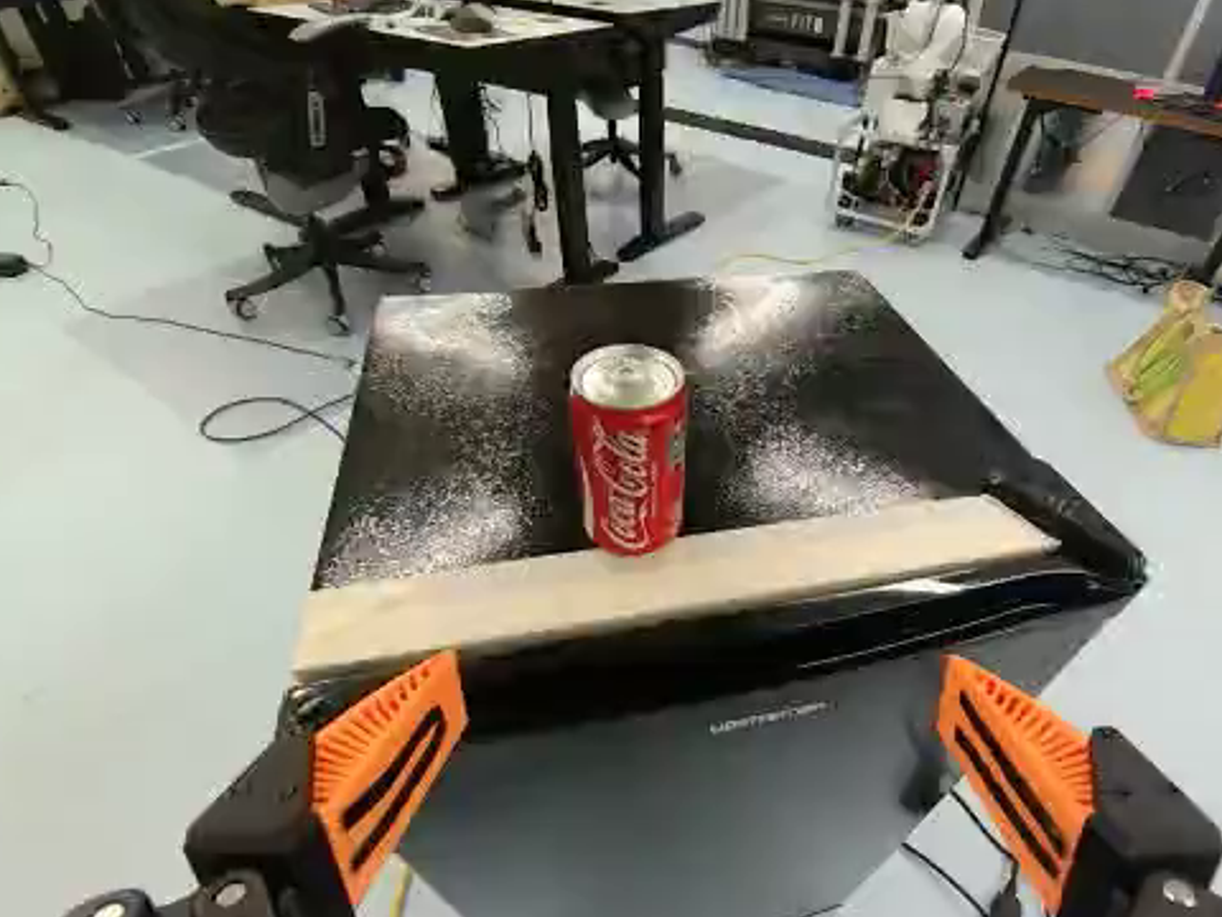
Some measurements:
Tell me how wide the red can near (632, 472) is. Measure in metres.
0.053 meters
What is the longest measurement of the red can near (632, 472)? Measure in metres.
0.112 meters
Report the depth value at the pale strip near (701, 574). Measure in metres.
0.343 meters
